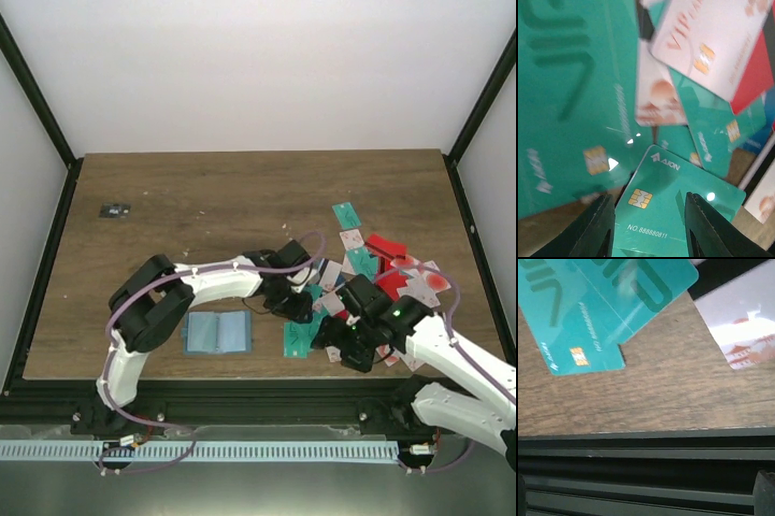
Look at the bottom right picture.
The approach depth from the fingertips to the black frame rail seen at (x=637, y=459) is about 3.6in.
